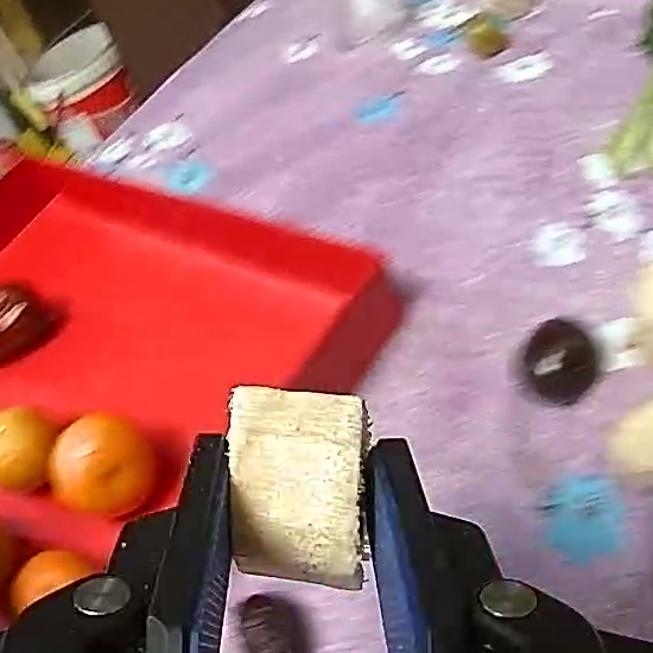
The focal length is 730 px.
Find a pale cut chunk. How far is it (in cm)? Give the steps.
Position in the image: (298, 500)
Edge pixels: (292, 581), (300, 392)
Apparent size = sqrt((300 - 292)^2 + (581 - 392)^2) = 189 px
Real size ≈ 3.1 cm
Distance from the camera = focal length * real size / apparent size = 730 * 3.1 / 189 = 12.0 cm
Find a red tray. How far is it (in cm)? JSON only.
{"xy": [185, 304], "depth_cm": 31.3}
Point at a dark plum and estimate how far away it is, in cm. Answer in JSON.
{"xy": [562, 360], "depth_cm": 21.5}
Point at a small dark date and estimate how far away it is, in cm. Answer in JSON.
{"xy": [277, 633], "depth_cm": 18.8}
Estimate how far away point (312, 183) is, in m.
0.353
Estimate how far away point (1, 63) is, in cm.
208.6
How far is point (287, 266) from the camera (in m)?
0.295
